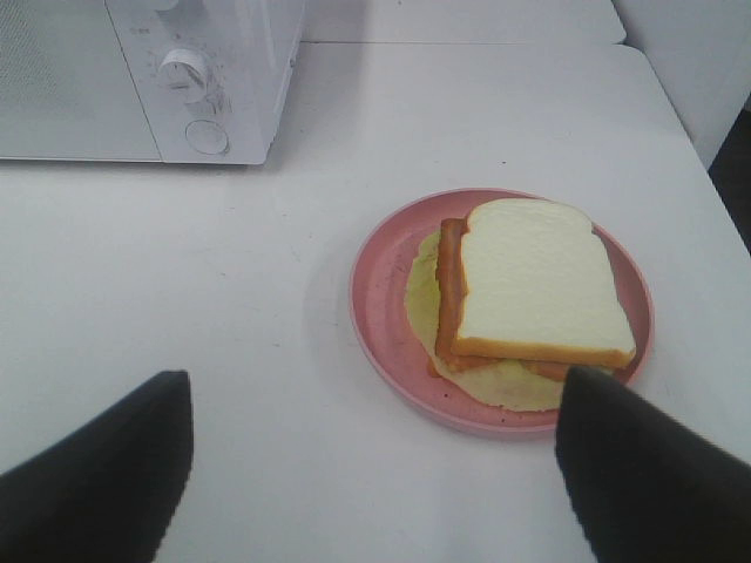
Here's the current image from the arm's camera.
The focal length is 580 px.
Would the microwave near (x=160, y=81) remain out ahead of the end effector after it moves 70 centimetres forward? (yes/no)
No
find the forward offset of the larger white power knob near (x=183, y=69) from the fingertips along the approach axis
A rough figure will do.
About 36 centimetres.
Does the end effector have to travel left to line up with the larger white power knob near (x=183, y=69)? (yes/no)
Yes
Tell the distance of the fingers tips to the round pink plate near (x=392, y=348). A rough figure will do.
Distance is 29 centimetres.
